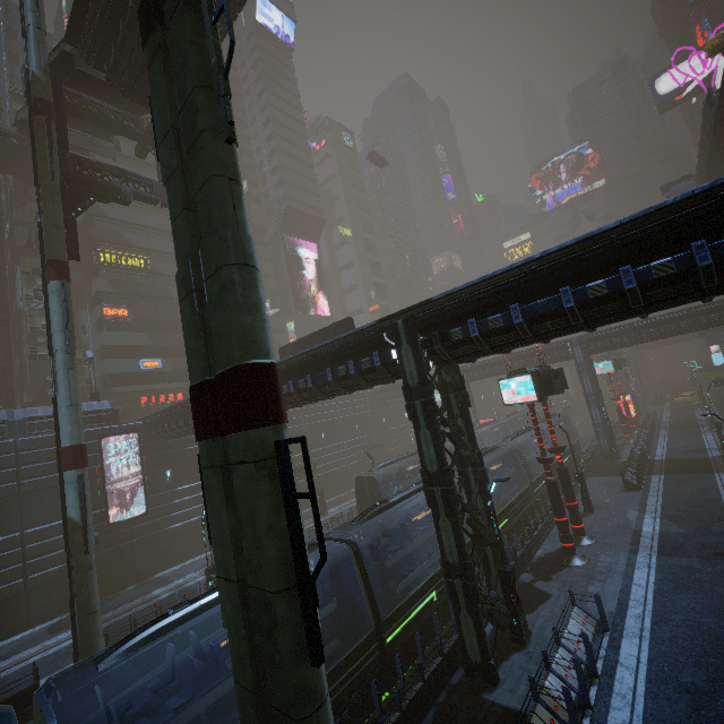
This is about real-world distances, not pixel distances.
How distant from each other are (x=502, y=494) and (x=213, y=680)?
18.5 m

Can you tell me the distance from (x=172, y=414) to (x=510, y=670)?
2399 cm

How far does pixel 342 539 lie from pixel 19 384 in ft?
130

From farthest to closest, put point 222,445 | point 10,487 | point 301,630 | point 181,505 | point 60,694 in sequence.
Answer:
point 181,505 → point 10,487 → point 60,694 → point 222,445 → point 301,630

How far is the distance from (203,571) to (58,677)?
33.5ft

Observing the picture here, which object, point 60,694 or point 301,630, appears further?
point 60,694

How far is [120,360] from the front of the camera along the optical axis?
126 feet

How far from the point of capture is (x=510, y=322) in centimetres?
1067

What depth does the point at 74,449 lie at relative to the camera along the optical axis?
1634cm

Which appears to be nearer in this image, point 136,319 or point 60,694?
point 60,694

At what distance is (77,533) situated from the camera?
622 inches

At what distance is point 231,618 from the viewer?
646 cm

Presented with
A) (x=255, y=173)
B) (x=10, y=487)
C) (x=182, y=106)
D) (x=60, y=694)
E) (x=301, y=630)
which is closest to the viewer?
(x=301, y=630)

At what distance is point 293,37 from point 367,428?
77.2 m

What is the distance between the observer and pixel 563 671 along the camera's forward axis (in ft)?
34.6

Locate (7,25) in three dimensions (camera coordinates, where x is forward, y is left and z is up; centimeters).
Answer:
(3944, 3864, 3666)

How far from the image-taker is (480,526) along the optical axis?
12844 millimetres

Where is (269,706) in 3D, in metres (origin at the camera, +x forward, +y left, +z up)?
(6.26, 1.59, -5.95)

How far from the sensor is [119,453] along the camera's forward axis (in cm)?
2820

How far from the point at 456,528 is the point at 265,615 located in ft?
25.7

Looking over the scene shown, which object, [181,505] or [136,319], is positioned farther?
[136,319]

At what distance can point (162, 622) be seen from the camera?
8664mm

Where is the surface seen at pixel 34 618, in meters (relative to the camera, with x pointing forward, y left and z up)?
(22.97, 20.78, -16.26)
